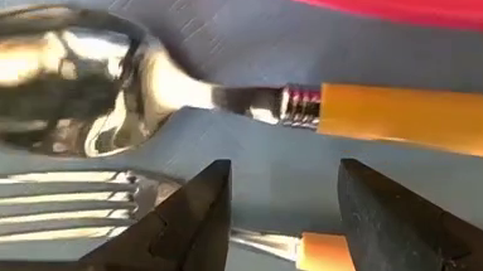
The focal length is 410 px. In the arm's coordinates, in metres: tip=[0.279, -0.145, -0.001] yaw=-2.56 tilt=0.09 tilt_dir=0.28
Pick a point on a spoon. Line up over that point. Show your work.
Spoon: pixel (98, 95)
Where the gripper would land: (290, 163)
Offset right in the picture ≈ -0.050 m
Offset up in the picture ≈ 0.023 m
Picture right, in the arm's axes = (cos(yaw), sin(yaw)) = (cos(-2.56), sin(-2.56)) = (-0.836, -0.549)
Picture up, in the arm's axes = (-sin(yaw), cos(yaw)) = (0.549, -0.836)
Move = offset right × picture right + offset up × picture up = -0.050 × (-0.836, -0.549) + 0.023 × (0.549, -0.836) = (0.054, 0.008) m
New position = tip + move = (0.279, -0.145) + (0.054, 0.008) = (0.333, -0.137) m
Length of the move = √(0.054² + 0.008²) = 0.055 m
Lined up before the move (within 0.02 m)? 0.055 ≥ 0.02, so no
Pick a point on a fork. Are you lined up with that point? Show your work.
Fork: pixel (54, 207)
Where the gripper would land: (290, 163)
Offset right in the picture ≈ -0.074 m
Offset up in the picture ≈ -0.018 m
Picture right, in the arm's axes = (cos(yaw), sin(yaw)) = (cos(-2.56), sin(-2.56)) = (-0.836, -0.549)
Picture up, in the arm's axes = (-sin(yaw), cos(yaw)) = (0.549, -0.836)
Move = offset right × picture right + offset up × picture up = -0.074 × (-0.836, -0.549) + (-0.018) × (0.549, -0.836) = (0.052, 0.056) m
New position = tip + move = (0.279, -0.145) + (0.052, 0.056) = (0.331, -0.089) m
Length of the move = √(0.052² + 0.056²) = 0.076 m
Lined up (within 0.02 m)? 0.076 ≥ 0.02, so no
